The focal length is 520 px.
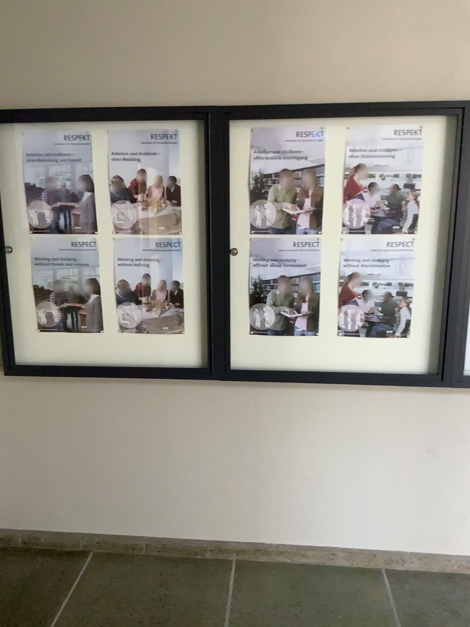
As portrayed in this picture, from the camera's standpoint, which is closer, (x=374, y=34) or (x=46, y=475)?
(x=374, y=34)

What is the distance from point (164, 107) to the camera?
2094mm

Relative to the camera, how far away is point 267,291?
2205mm

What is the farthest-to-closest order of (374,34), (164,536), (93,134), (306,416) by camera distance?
(164,536) → (306,416) → (93,134) → (374,34)

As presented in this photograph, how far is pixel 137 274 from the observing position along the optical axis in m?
2.24

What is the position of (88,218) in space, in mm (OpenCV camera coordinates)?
(-620, -376, 2209)

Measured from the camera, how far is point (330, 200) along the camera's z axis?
2105 mm

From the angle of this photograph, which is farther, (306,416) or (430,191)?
(306,416)

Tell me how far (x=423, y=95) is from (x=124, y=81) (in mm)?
1178

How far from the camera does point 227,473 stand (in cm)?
239

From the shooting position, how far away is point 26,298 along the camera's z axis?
230cm

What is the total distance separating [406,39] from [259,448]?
1.78 meters

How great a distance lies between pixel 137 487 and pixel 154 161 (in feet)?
4.86

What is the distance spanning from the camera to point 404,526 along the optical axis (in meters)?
2.36

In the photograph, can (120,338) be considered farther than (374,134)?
Yes

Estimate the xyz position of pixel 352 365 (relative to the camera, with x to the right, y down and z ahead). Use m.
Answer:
(0.51, 0.25, 2.24)

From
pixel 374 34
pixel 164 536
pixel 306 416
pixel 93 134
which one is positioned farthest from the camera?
pixel 164 536

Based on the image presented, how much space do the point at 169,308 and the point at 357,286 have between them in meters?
0.81

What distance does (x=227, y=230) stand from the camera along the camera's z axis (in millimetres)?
2170

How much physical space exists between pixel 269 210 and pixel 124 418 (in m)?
1.14

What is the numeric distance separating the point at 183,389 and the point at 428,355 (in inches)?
42.1

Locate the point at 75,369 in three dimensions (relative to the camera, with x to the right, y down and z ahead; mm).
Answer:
(-707, 283, 2326)

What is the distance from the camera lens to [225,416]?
2338 mm
